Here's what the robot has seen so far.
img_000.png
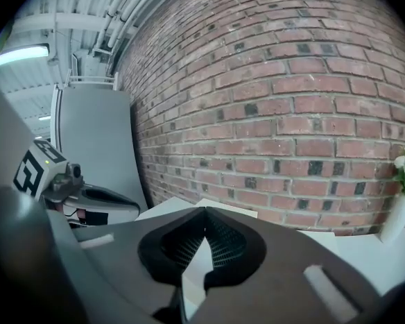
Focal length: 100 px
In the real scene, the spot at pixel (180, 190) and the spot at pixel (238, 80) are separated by 22 inches, point to point.
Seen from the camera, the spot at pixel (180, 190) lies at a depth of 23 inches.
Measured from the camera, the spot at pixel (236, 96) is 11 inches away.
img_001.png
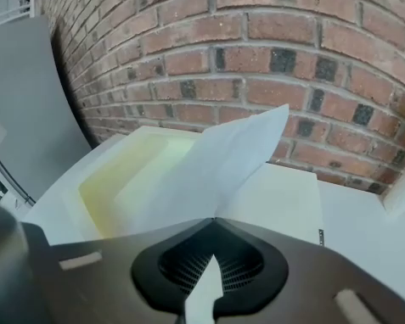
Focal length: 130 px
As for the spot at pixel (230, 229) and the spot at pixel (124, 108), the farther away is the spot at pixel (124, 108).
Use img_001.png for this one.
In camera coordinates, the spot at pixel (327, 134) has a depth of 7 inches.
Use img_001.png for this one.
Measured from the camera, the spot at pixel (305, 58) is 5 inches away.
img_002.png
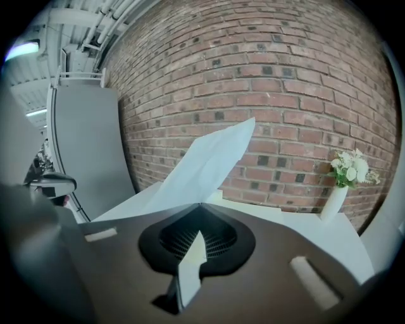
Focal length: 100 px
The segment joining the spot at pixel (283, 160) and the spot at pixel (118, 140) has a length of 42 inches.
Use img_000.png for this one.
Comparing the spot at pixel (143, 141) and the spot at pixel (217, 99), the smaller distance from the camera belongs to the spot at pixel (217, 99).
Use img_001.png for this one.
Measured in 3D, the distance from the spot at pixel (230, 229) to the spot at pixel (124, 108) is 20 inches.
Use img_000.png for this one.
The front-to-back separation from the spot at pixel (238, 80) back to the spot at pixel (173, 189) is 14 inches.
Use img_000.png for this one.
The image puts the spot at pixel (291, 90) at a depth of 8 inches.
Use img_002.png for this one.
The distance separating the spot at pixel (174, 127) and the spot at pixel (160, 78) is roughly 12 inches.
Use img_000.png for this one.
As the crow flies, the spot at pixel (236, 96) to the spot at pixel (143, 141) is 28 inches.
